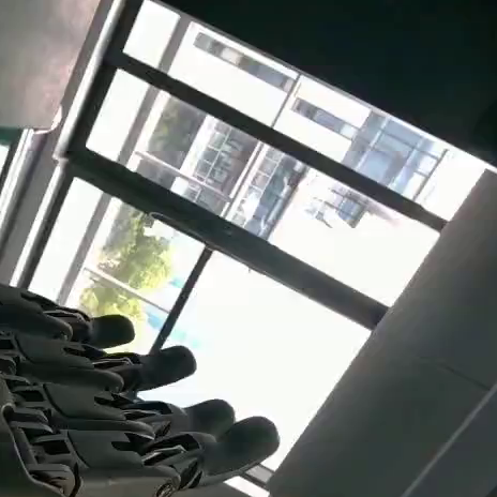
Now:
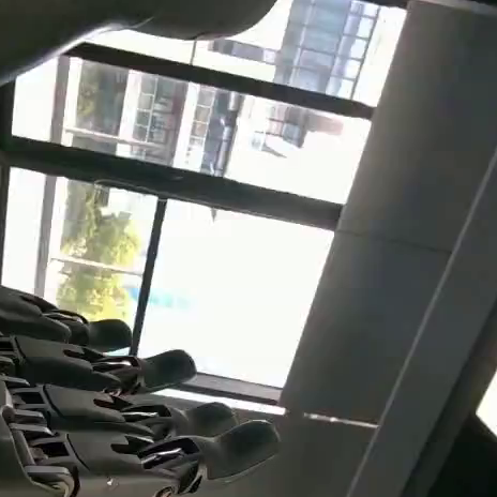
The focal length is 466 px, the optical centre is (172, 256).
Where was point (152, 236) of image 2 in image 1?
[191, 276]
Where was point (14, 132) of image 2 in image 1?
[88, 144]
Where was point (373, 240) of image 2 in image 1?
[409, 352]
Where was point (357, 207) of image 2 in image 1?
[401, 314]
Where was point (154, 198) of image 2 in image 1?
[201, 245]
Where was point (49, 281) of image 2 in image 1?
[75, 289]
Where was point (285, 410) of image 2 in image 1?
[268, 496]
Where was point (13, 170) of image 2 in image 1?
[75, 181]
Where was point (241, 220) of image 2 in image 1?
[279, 289]
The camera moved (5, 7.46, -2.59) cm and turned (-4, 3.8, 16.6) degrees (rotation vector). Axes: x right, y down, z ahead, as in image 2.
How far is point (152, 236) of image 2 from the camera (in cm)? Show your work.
Same point in image 1: (191, 276)
Lens distortion: small
Corrected for the turn = (191, 276) rotated by (4, -3.8, -16.6) degrees = (161, 242)
Shift in x = 161 - 152 = 9 px, too small to triangulate
Estimated depth ≈ 312.5 cm
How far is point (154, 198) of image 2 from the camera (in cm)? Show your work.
Same point in image 1: (201, 245)
Lens distortion: small
Corrected for the turn = (201, 245) rotated by (4, -3.8, -16.6) degrees = (161, 209)
Shift in y = 209 - 198 = 11 px
Pixels from centre = 209 - 256 = -47 px
Depth = (focal length · move down - pixels from centre · move ahead) / shift = (466 · 7.46 - (-47) · (-2.59)) / 11 = (3476.36 - 121.73) / 11 = 3354.63 / 11 = 305.0 cm
